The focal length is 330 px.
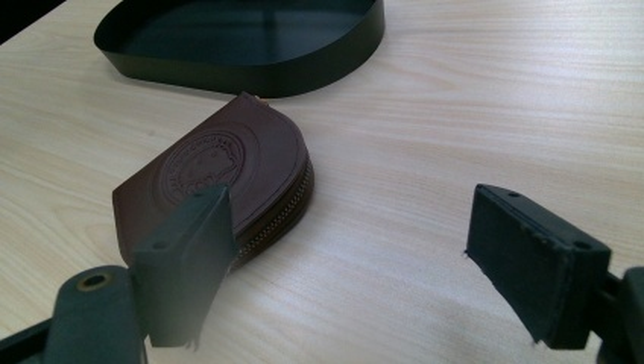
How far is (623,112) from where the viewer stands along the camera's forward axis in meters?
0.172

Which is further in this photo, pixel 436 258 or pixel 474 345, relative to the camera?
pixel 436 258

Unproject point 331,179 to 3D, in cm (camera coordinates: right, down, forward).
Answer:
(0.6, -0.1, 19.0)

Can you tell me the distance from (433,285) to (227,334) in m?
0.096

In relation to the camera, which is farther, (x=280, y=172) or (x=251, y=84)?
(x=251, y=84)

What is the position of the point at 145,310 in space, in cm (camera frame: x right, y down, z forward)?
(-3.6, 2.6, 6.7)

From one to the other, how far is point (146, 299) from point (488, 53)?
241mm

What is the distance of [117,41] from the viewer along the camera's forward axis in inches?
13.92

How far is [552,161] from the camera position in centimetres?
16.5

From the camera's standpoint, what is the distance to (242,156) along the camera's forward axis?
0.172m

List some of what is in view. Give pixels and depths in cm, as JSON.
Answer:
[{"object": "purse", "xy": [220, 172], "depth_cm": 17.0}]

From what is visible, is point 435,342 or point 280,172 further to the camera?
point 280,172

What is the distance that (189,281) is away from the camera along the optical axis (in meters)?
0.069

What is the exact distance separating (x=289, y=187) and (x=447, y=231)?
7.8cm

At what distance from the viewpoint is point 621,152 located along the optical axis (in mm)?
160

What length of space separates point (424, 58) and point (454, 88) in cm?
3.9

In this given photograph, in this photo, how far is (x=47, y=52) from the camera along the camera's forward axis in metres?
0.401

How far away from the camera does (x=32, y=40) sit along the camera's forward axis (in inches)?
17.30
